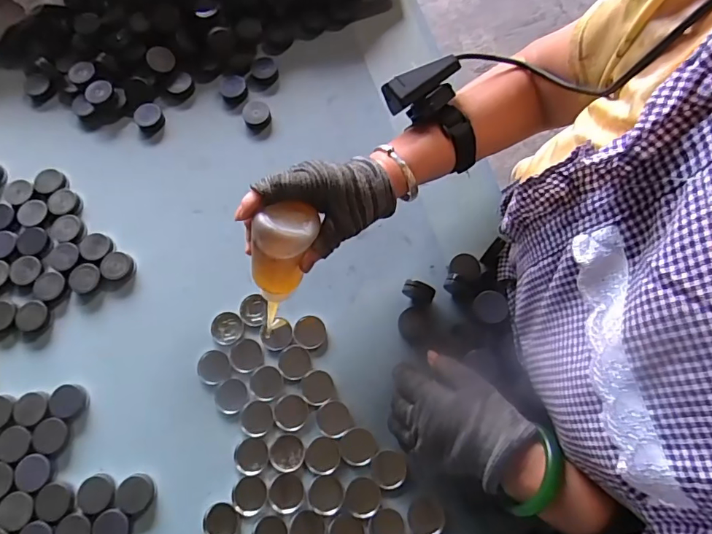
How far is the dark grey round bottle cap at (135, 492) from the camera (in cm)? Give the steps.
Opposite edges: (135, 473), (135, 516)
Actual size ≈ 4.1 cm
Size in the image = 516 − 473 = 43 px
Focal length ≈ 460 px
Depth = focal length × actual size ÷ size in the image = 460 × 4.1 ÷ 43 = 43.9 cm
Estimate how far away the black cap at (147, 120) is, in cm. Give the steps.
Opposite edges: (133, 118), (165, 118)
Actual size ≈ 3.9 cm
Size in the image = 165 − 133 = 32 px
Depth = focal length × actual size ÷ size in the image = 460 × 3.9 ÷ 32 = 56.1 cm
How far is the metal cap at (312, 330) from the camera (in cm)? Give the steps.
Opposite edges: (310, 315), (310, 350)
Actual size ≈ 3.7 cm
Size in the image = 350 − 315 = 35 px
Depth = focal length × actual size ÷ size in the image = 460 × 3.7 ÷ 35 = 48.6 cm
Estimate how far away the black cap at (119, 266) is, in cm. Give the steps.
Opposite edges: (99, 266), (135, 266)
Actual size ≈ 3.9 cm
Size in the image = 135 − 99 = 36 px
Depth = focal length × actual size ÷ size in the image = 460 × 3.9 ÷ 36 = 49.8 cm
